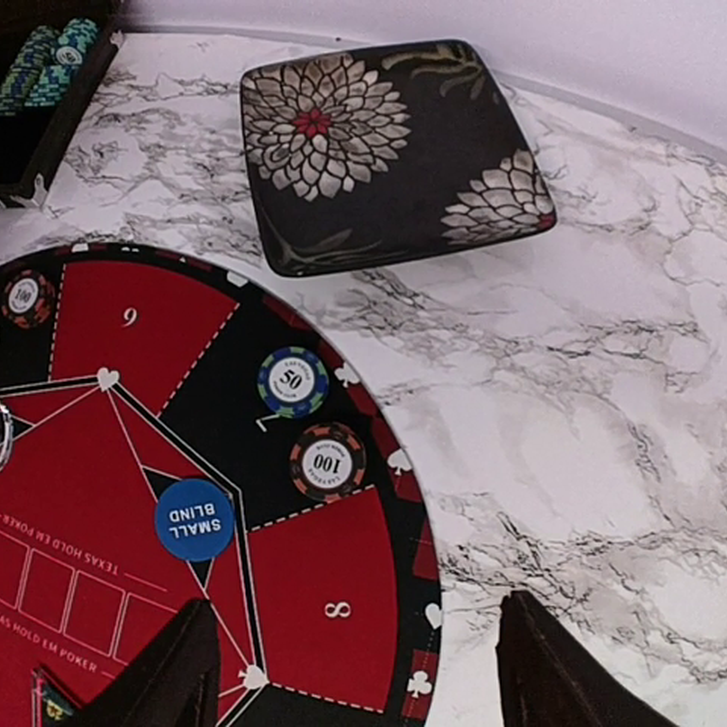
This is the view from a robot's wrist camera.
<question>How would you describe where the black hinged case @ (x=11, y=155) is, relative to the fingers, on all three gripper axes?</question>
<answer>Approximately 28.3 cm left, 8.8 cm up and 32.5 cm forward.</answer>
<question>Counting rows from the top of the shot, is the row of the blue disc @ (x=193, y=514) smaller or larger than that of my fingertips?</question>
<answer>The row number is smaller for the blue disc @ (x=193, y=514).</answer>
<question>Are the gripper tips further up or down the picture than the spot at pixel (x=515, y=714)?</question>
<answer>The gripper tips are further up in the picture.</answer>
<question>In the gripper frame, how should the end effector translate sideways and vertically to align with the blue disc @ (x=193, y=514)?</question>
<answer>In the tool frame, pointing the fingers straight at the blue disc @ (x=193, y=514) calls for a shift of 9.3 cm left and 11.6 cm down.</answer>
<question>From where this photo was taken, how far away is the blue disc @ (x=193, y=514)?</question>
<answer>Close to 28.3 cm.</answer>
